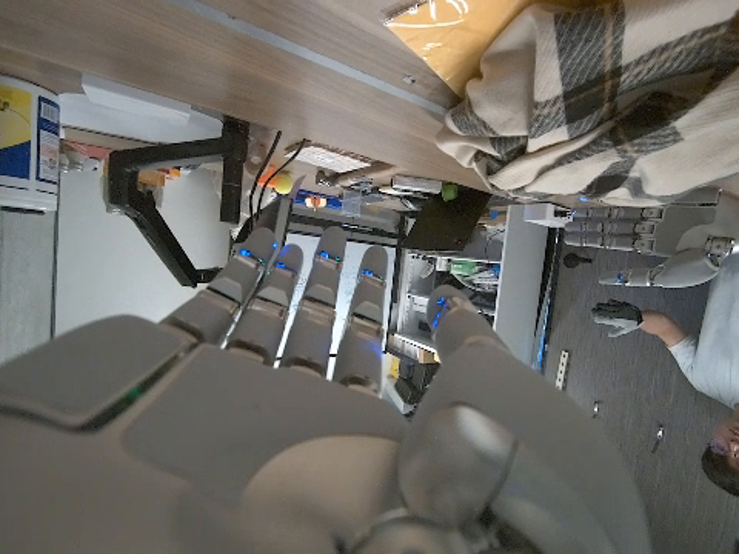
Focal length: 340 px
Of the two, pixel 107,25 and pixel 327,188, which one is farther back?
pixel 327,188
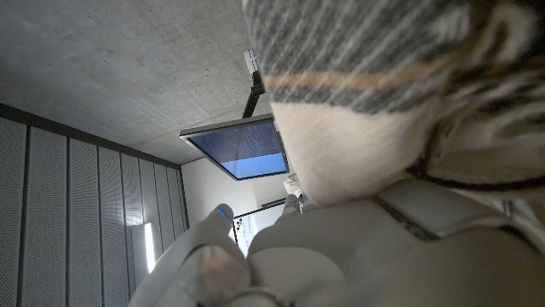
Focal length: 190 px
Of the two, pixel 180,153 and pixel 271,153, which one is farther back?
pixel 180,153
